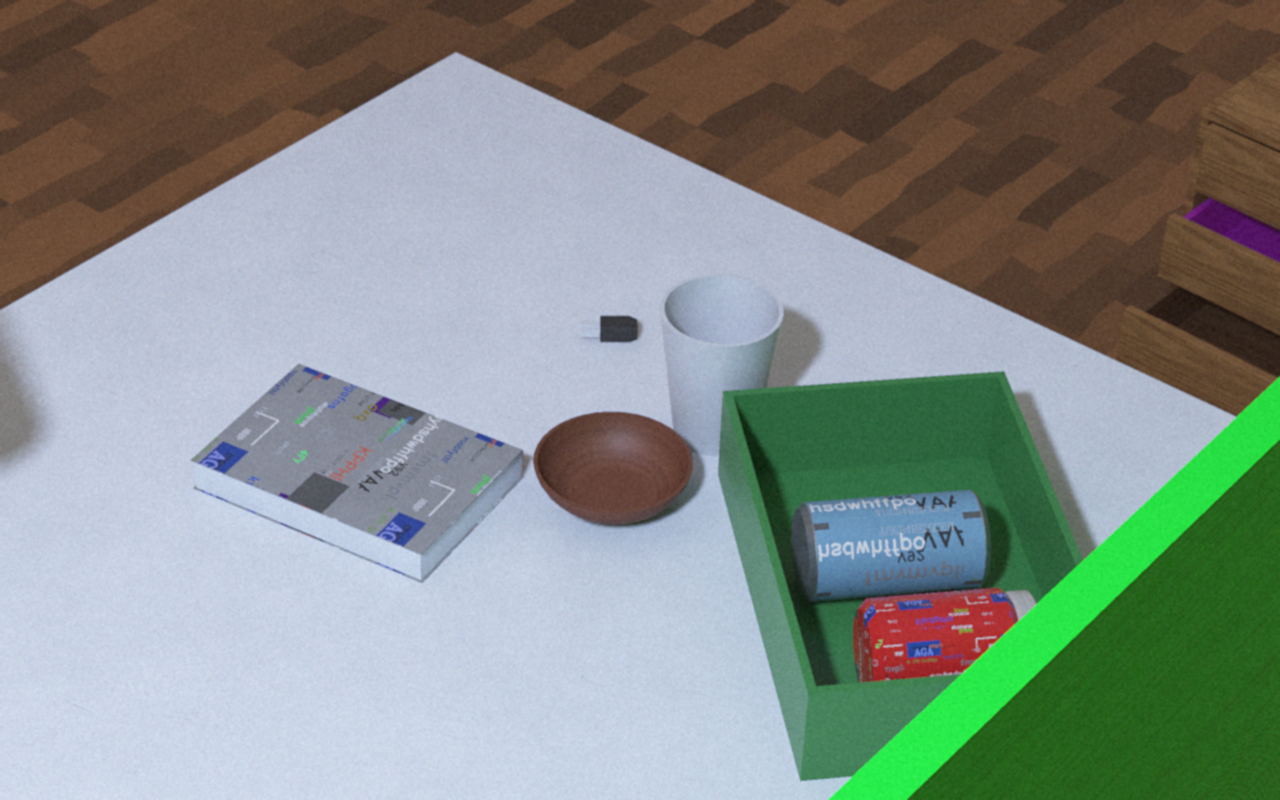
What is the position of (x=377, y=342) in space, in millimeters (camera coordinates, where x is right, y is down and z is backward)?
(-196, -43, -2026)

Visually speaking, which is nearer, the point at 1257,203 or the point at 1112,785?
the point at 1112,785

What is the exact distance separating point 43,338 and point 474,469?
373 mm

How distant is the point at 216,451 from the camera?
187.8 cm

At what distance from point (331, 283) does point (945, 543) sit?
0.565 meters

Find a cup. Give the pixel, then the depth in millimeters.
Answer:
[709,365], 1868 millimeters

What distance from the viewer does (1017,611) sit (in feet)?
5.607

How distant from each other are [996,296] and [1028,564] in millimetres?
1805

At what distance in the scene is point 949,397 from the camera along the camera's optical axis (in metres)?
1.894

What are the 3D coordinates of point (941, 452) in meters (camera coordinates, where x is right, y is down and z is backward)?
(0.214, 0.037, -1.925)

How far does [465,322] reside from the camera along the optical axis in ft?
6.721

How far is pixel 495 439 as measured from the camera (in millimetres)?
1897

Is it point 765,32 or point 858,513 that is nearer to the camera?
point 858,513

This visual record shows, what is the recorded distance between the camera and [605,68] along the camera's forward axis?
4.052m

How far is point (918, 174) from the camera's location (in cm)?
384.7

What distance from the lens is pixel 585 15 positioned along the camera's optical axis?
4174 mm

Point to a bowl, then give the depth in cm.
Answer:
(613, 466), 191.2 cm

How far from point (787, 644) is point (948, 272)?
6.629 feet
